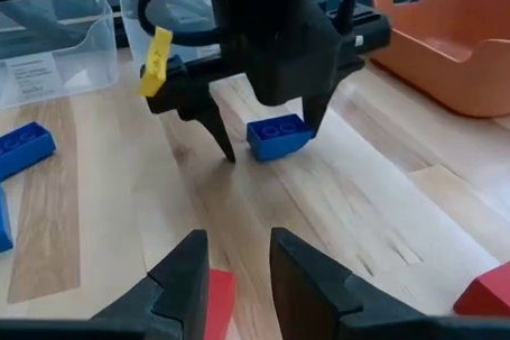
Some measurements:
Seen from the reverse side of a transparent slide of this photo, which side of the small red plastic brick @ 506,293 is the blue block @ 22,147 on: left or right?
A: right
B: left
A

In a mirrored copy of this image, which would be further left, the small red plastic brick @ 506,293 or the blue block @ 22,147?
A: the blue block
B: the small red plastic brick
B

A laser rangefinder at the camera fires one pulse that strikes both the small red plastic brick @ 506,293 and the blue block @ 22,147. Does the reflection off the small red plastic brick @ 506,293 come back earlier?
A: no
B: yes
B

